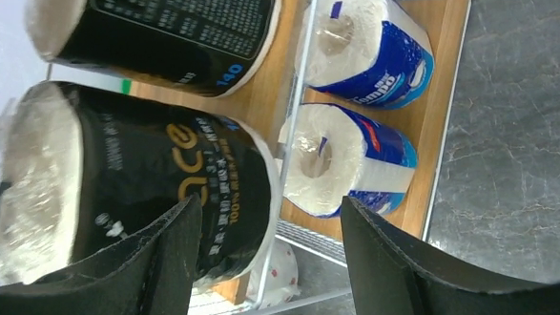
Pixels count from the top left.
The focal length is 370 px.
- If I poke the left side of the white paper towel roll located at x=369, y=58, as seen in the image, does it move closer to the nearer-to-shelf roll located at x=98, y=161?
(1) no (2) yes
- 1
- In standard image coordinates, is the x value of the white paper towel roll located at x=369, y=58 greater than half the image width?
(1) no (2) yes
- 2
